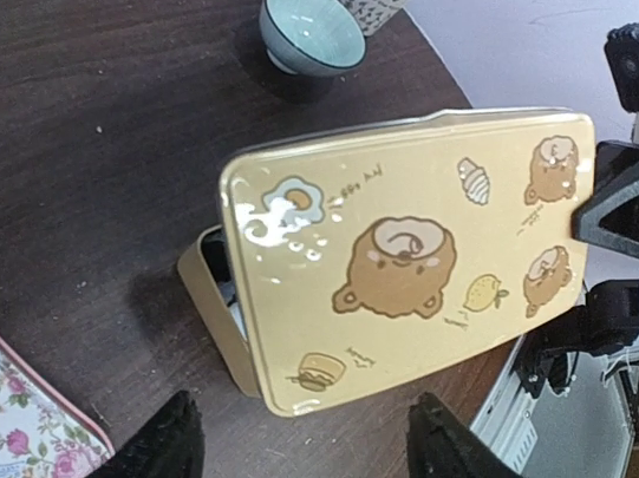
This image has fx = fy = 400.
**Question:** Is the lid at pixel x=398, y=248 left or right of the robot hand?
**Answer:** Right, no doubt.

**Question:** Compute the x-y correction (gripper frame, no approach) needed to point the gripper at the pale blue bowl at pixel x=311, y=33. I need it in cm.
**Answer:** It's 0.5 cm right and 9.2 cm up in the gripper's frame.

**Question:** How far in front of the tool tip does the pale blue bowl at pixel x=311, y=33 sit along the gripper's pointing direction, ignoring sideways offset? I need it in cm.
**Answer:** The pale blue bowl at pixel x=311, y=33: 36.0 cm.

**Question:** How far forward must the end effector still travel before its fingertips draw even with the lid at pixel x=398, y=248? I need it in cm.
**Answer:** Something like 7.2 cm.

